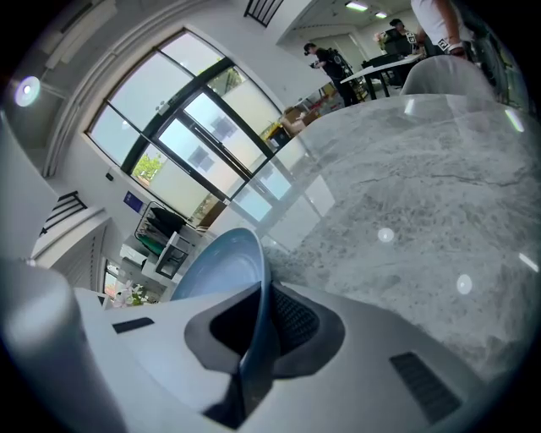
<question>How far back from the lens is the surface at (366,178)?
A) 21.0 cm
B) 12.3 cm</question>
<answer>B)</answer>
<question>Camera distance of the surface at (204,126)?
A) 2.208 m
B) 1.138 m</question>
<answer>A)</answer>
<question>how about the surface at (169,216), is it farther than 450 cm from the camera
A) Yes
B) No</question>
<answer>B)</answer>
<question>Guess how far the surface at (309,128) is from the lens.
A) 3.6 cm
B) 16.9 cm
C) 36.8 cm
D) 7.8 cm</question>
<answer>C)</answer>
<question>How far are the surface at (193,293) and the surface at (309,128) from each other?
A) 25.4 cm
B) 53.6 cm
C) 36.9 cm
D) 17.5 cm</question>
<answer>B)</answer>
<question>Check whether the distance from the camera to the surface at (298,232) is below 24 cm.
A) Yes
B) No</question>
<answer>A)</answer>
